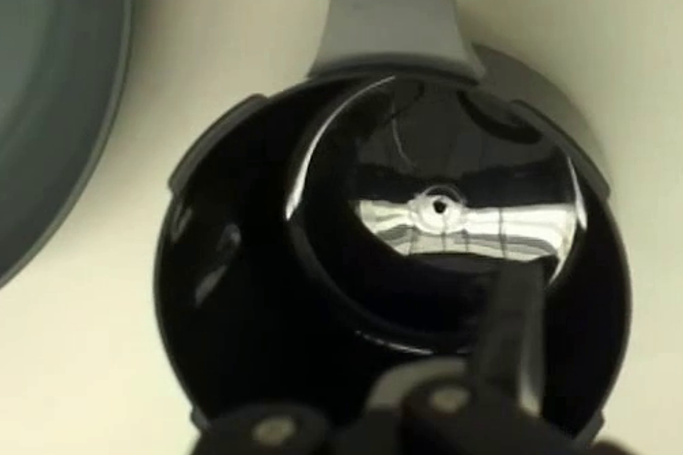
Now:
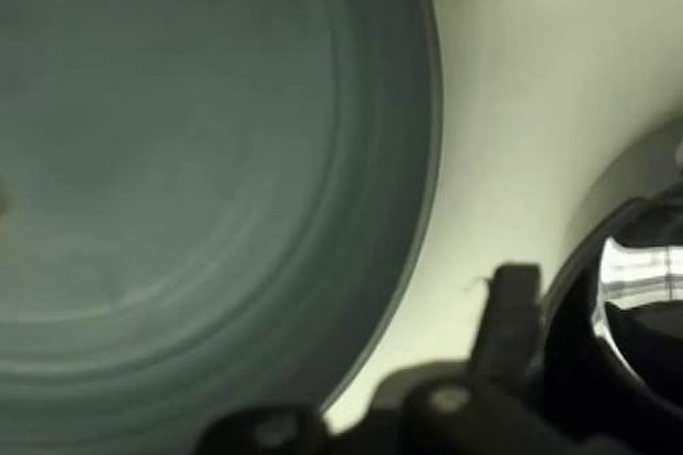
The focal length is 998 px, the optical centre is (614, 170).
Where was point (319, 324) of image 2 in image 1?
[25, 199]
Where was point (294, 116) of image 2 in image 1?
[19, 4]
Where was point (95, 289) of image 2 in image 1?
out of view
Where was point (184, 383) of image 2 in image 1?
out of view
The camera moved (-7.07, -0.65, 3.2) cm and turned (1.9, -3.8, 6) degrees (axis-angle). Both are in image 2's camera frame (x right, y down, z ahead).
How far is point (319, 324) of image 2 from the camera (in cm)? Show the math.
Match in image 1: (25, 199)
Lens distortion: small
With the camera's turn undone = (25, 199) rotated by (-1.9, 3.8, -6) degrees = (117, 287)
Shift in x = 117 - 319 = -202 px
Pixels from centre = 117 - 614 = -497 px
Depth = (focal length * move right - pixels from centre * move ahead) / shift = (998 * (-7.07) - (-497) * 3.2) / (-202) = (-7055.86 - (-1590.4)) / (-202) = -5465.46 / (-202) = 27.1 cm
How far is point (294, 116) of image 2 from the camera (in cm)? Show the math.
Match in image 1: (19, 4)
Lens distortion: small
With the camera's turn undone = (19, 4) rotated by (-1.9, 3.8, -6) degrees = (96, 100)
Shift in x = 96 - 294 = -198 px
Pixels from centre = 96 - 614 = -518 px
Depth = (focal length * move right - pixels from centre * move ahead) / shift = (998 * (-7.07) - (-518) * 3.2) / (-198) = (-7055.86 - (-1657.6)) / (-198) = -5398.26 / (-198) = 27.3 cm
